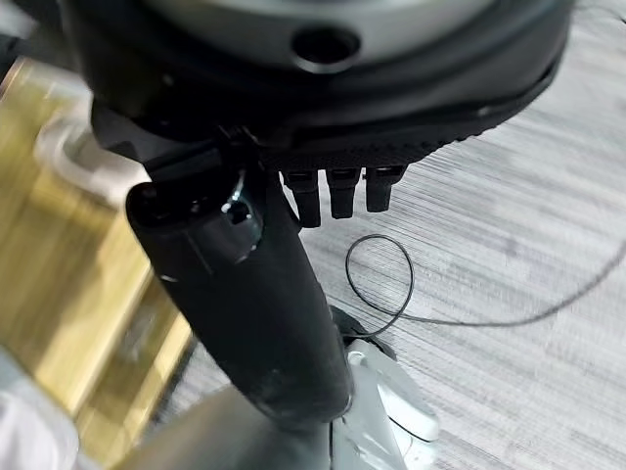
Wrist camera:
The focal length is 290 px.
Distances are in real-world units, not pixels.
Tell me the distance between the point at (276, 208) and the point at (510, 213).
0.642 metres
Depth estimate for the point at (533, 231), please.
0.562 metres
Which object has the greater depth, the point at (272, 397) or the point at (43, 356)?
The point at (43, 356)
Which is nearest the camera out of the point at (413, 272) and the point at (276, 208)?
The point at (276, 208)
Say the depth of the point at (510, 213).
0.576 metres
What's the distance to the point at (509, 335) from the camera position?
0.537 metres
